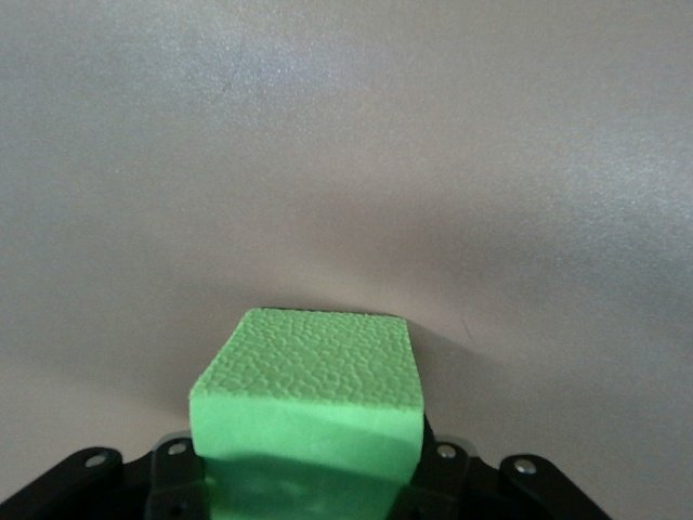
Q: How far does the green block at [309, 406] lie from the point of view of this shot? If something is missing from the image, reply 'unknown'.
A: 10.2 cm
